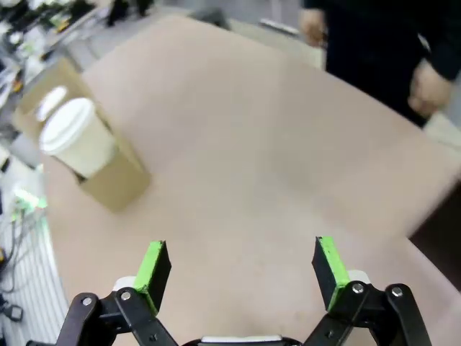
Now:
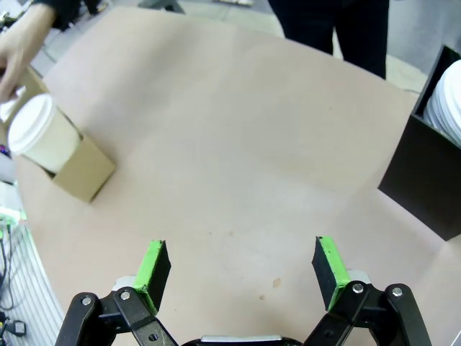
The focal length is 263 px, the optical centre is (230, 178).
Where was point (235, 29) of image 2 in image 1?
[287, 60]
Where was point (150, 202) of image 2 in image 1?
[179, 222]
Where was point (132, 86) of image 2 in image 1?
[176, 100]
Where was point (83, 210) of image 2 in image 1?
[108, 216]
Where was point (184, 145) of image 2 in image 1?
[223, 172]
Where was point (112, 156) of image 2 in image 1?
[146, 167]
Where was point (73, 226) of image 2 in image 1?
[94, 230]
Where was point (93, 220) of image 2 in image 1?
[116, 229]
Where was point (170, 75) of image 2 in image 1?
[216, 96]
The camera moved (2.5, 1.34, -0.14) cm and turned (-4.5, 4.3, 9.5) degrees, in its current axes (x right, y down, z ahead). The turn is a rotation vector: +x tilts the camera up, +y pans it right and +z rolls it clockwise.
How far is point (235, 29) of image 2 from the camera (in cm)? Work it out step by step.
Same point in image 1: (287, 60)
Lens distortion: too large to triangulate
Depth ≈ 46.8 cm
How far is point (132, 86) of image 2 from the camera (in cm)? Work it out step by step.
Same point in image 1: (176, 100)
Lens distortion: too large to triangulate
Depth ≈ 49.1 cm
